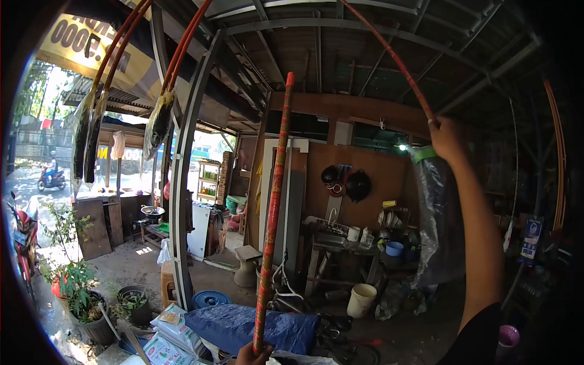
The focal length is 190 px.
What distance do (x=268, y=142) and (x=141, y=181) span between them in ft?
9.81

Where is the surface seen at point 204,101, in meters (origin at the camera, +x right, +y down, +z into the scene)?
(-0.799, -0.751, 1.438)

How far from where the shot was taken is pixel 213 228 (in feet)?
9.43

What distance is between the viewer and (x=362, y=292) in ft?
5.80

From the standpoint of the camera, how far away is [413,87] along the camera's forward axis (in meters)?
0.35

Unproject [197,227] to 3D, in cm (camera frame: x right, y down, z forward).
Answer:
(-161.1, 71.0, 280.7)

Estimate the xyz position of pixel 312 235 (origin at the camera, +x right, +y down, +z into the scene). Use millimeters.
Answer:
(256, 683, 2456)

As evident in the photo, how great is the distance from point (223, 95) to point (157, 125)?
1.44 m

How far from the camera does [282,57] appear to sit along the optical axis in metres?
1.71

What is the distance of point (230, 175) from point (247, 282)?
3923mm

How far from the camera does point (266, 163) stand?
256.0cm

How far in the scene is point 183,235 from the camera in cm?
109.7

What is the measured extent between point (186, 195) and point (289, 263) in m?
1.64

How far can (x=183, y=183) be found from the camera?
43.12 inches

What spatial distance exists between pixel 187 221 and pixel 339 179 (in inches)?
74.78

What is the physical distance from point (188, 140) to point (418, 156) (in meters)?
1.21

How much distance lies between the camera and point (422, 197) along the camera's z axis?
30.1 centimetres

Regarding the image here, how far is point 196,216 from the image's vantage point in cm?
282.6
